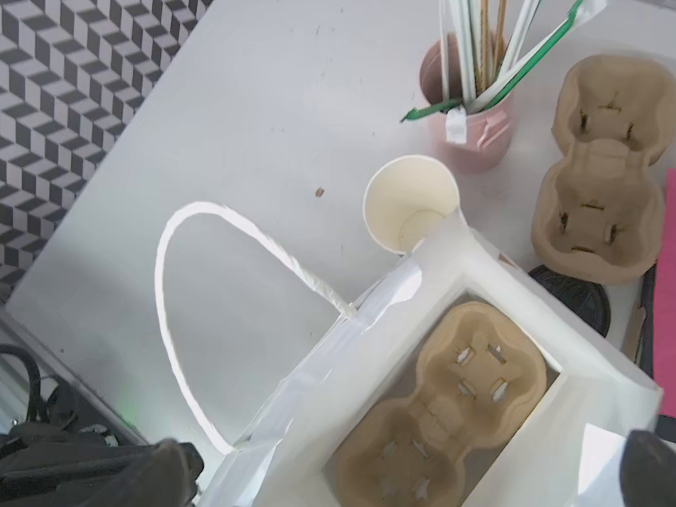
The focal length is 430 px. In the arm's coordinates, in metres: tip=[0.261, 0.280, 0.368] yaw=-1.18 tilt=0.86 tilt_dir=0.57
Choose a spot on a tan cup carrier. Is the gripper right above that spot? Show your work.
Tan cup carrier: at (448, 406)
Going straight down, the gripper lands at: (454, 416)
Gap right in the image ≈ -0.004 m
Gap up in the image ≈ 0.008 m
Image right, in the arm's axes = (cos(yaw), sin(yaw)) = (cos(-1.18), sin(-1.18)) = (0.381, -0.925)
Image up, in the arm's axes = (-sin(yaw), cos(yaw)) = (0.925, 0.381)
Move = gap right × image right + gap up × image up = -0.004 × (0.381, -0.925) + 0.008 × (0.925, 0.381) = (0.006, 0.007) m
Target = tip + move = (0.261, 0.280) + (0.006, 0.007) = (0.267, 0.287) m
Length of the move = √(0.006² + 0.007²) = 0.009 m
Lined up (within 0.02 m)? 0.009 < 0.02, so yes
